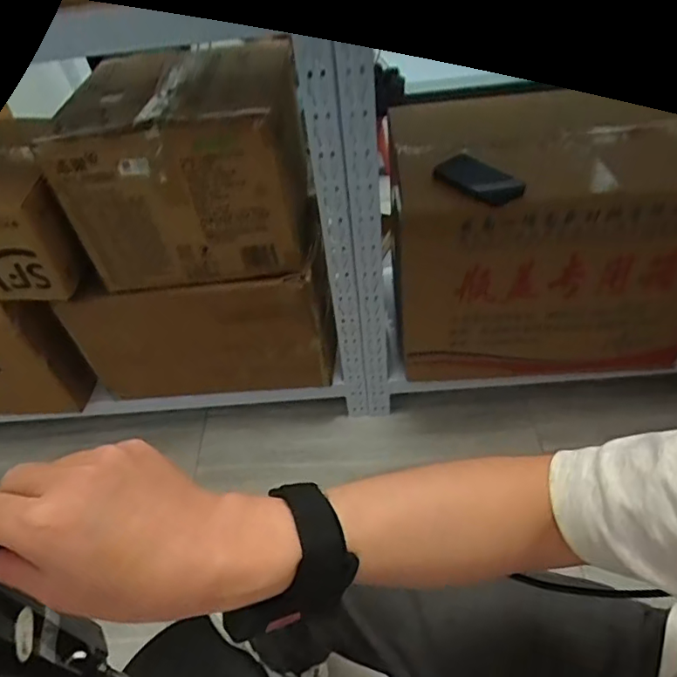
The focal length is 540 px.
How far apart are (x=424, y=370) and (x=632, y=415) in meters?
0.501

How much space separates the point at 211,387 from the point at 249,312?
0.279 m

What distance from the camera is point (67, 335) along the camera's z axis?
1.092 metres

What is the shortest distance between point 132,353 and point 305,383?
37.8cm

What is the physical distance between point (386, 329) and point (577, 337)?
38.9 centimetres

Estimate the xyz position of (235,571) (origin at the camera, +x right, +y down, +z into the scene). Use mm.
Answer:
(-50, 113, 259)

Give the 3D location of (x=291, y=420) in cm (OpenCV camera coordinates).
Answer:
(-11.1, 19.6, 127.6)

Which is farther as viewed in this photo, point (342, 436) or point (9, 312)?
point (342, 436)

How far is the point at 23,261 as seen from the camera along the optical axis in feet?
2.984

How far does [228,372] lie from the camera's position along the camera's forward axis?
1.182 m

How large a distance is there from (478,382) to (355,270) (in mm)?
433

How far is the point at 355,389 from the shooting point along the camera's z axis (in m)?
1.222

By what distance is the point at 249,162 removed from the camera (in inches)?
34.04

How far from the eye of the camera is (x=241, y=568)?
26.1 cm

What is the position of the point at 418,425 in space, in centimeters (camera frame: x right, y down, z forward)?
(19.0, 20.7, 127.6)

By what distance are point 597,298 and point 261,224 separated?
2.096 feet

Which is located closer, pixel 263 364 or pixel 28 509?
pixel 28 509

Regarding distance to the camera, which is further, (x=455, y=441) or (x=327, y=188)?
(x=455, y=441)

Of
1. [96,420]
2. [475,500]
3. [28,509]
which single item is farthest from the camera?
[96,420]

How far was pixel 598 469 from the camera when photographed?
12.63 inches

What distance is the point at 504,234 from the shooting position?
80.9cm

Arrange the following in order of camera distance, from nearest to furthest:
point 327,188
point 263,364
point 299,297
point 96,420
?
point 327,188
point 299,297
point 263,364
point 96,420

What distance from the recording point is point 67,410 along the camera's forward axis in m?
1.239
